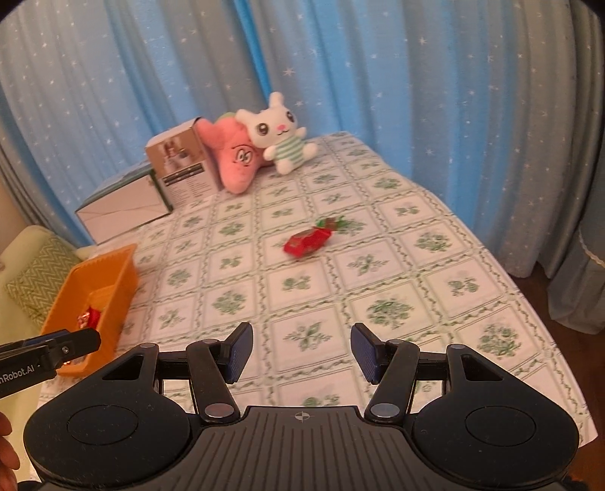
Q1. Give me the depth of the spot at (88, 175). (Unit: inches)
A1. Approx. 37.6 in

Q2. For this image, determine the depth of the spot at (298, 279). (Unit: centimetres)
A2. Approx. 39.2 cm

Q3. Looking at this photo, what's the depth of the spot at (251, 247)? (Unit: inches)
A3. Approx. 18.4 in

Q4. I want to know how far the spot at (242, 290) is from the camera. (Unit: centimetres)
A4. Approx. 40.2 cm

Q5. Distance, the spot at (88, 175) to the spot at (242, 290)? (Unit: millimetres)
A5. Approx. 1113 mm

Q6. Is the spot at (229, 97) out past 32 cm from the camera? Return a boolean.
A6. True

